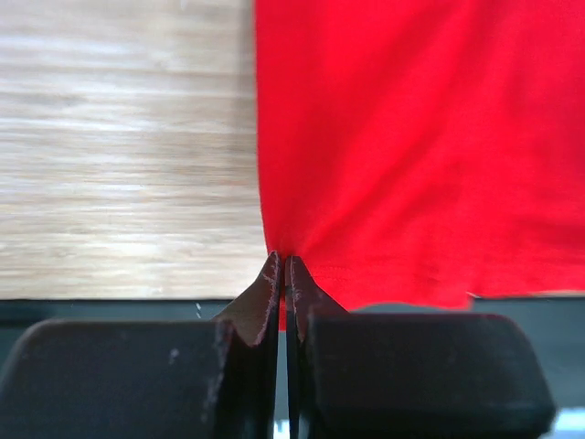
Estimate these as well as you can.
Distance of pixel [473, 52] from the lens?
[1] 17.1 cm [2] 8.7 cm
1
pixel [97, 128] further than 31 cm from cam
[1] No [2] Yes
1
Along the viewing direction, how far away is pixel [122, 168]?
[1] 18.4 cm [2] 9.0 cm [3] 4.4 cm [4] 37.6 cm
1
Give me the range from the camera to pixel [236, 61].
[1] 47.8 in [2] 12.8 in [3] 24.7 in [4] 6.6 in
4
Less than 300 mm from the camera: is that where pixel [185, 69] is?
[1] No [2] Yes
2
